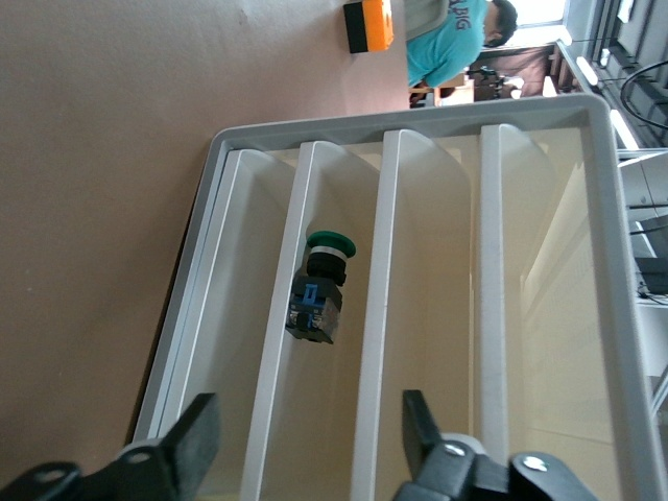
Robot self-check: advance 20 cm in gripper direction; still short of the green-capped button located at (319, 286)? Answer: no
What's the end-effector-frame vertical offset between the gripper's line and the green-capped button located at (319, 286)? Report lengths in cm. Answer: up 3.0 cm
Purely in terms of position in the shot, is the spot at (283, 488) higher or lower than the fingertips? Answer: lower
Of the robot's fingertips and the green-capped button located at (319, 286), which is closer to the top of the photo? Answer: the green-capped button located at (319, 286)
